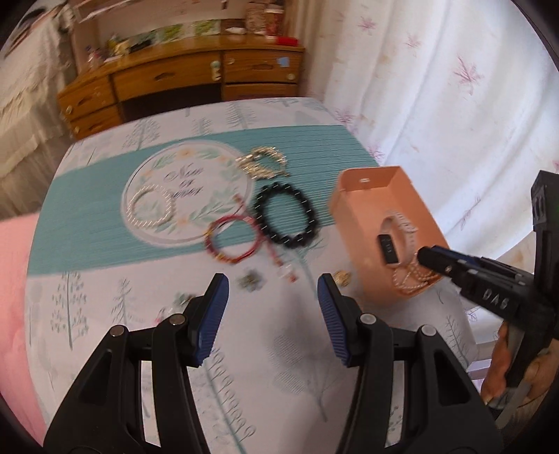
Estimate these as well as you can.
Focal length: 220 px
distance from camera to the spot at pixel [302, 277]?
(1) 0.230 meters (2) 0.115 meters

1

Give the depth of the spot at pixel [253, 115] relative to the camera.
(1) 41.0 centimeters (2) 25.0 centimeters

1

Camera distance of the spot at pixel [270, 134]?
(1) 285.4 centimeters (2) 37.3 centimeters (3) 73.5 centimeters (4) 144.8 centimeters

2

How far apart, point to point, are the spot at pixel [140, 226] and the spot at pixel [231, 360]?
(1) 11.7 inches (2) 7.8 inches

2

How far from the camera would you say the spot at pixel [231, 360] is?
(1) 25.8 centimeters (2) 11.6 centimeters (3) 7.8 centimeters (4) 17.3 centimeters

4

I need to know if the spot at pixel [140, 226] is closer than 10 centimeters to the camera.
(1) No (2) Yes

1

